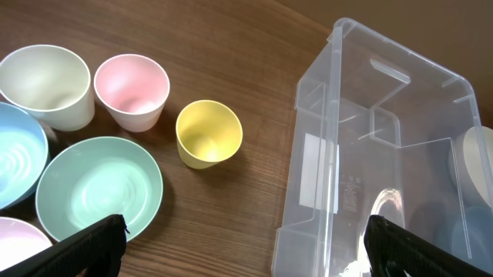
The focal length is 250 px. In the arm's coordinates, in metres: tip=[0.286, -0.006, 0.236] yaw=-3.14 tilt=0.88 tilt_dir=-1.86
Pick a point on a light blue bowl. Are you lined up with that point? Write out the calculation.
Light blue bowl: at (25, 155)
Going straight down, the gripper lands at: (180, 232)
Error right in the image ≈ -0.185 m
Error up in the image ≈ 0.081 m
Image right, in the arm's axes = (cos(yaw), sin(yaw)) = (cos(-3.14), sin(-3.14)) = (-1.000, -0.002)
Image up, in the arm's axes = (-sin(yaw), cos(yaw)) = (0.002, -1.000)
Move = error right × image right + error up × image up = -0.185 × (-1.000, -0.002) + 0.081 × (0.002, -1.000) = (0.185, -0.081) m
Goal = tip + move = (0.286, -0.006) + (0.185, -0.081) = (0.471, -0.087) m
Length of the move = √(0.185² + (-0.081)²) = 0.202 m
Lined up (within 0.02 m)? 0.202 ≥ 0.02, so no
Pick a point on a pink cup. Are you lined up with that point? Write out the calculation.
Pink cup: at (131, 78)
Going straight down, the gripper lands at: (180, 232)
Error right in the image ≈ -0.084 m
Error up in the image ≈ 0.180 m
Image right, in the arm's axes = (cos(yaw), sin(yaw)) = (cos(-3.14), sin(-3.14)) = (-1.000, -0.002)
Image up, in the arm's axes = (-sin(yaw), cos(yaw)) = (0.002, -1.000)
Move = error right × image right + error up × image up = -0.084 × (-1.000, -0.002) + 0.180 × (0.002, -1.000) = (0.084, -0.180) m
Goal = tip + move = (0.286, -0.006) + (0.084, -0.180) = (0.370, -0.186) m
Length of the move = √(0.084² + (-0.180)²) = 0.199 m
Lined up (within 0.02 m)? 0.199 ≥ 0.02, so no
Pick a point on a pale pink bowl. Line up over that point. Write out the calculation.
Pale pink bowl: at (25, 241)
Going straight down, the gripper lands at: (180, 232)
Error right in the image ≈ -0.156 m
Error up in the image ≈ -0.011 m
Image right, in the arm's axes = (cos(yaw), sin(yaw)) = (cos(-3.14), sin(-3.14)) = (-1.000, -0.002)
Image up, in the arm's axes = (-sin(yaw), cos(yaw)) = (0.002, -1.000)
Move = error right × image right + error up × image up = -0.156 × (-1.000, -0.002) + (-0.011) × (0.002, -1.000) = (0.156, 0.011) m
Goal = tip + move = (0.286, -0.006) + (0.156, 0.011) = (0.442, 0.005) m
Length of the move = √(0.156² + 0.011²) = 0.156 m
Lined up before the move (within 0.02 m)? 0.156 ≥ 0.02, so no
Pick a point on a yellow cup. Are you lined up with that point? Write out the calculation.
Yellow cup: at (209, 131)
Going straight down, the gripper lands at: (180, 232)
Error right in the image ≈ 0.025 m
Error up in the image ≈ 0.135 m
Image right, in the arm's axes = (cos(yaw), sin(yaw)) = (cos(-3.14), sin(-3.14)) = (-1.000, -0.002)
Image up, in the arm's axes = (-sin(yaw), cos(yaw)) = (0.002, -1.000)
Move = error right × image right + error up × image up = 0.025 × (-1.000, -0.002) + 0.135 × (0.002, -1.000) = (-0.025, -0.135) m
Goal = tip + move = (0.286, -0.006) + (-0.025, -0.135) = (0.261, -0.141) m
Length of the move = √((-0.025)² + (-0.135)²) = 0.137 m
Lined up (within 0.02 m)? 0.137 ≥ 0.02, so no
